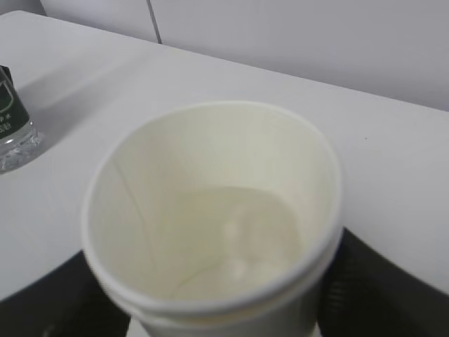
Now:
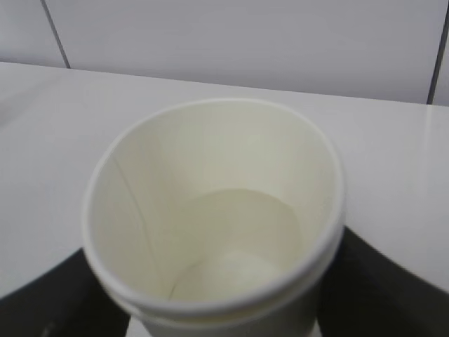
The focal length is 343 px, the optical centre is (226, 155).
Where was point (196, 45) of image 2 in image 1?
[300, 36]
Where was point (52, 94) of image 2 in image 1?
[148, 75]
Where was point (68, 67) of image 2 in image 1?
[161, 41]
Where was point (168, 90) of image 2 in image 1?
[264, 84]
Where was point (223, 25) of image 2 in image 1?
[336, 19]
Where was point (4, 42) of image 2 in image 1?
[100, 9]
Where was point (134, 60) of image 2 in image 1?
[229, 44]
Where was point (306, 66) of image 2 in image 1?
[432, 75]
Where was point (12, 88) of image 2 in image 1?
[110, 62]
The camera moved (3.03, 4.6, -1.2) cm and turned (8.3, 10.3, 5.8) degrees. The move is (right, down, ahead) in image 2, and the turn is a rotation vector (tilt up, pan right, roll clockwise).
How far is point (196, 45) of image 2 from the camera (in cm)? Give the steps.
Same point in image 1: (300, 36)
Lens distortion: small
Corrected for the turn = (300, 36) rotated by (-8.3, -10.3, -5.8) degrees = (226, 88)
Parallax in y = 88 − 45 = 43 px
Pixels from centre = 88 − 155 = -67 px
Depth = (focal length × move down − pixels from centre × move ahead) ÷ parallax = (343 × 4.6 − (-67) × (-1.2)) ÷ 43 = (1577.8 − 80.4) ÷ 43 = 1497.4 ÷ 43 = 34.8 cm
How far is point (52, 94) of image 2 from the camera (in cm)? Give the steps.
Same point in image 1: (148, 75)
Lens distortion: small
Corrected for the turn = (148, 75) rotated by (-8.3, -10.3, -5.8) degrees = (77, 135)
Parallax in y = 135 − 94 = 41 px
Pixels from centre = 135 − 155 = -20 px
Depth = (focal length × move down − pixels from centre × move ahead) ÷ parallax = (343 × 4.6 − (-20) × (-1.2)) ÷ 41 = (1577.8 − 24) ÷ 41 = 1553.8 ÷ 41 = 37.9 cm
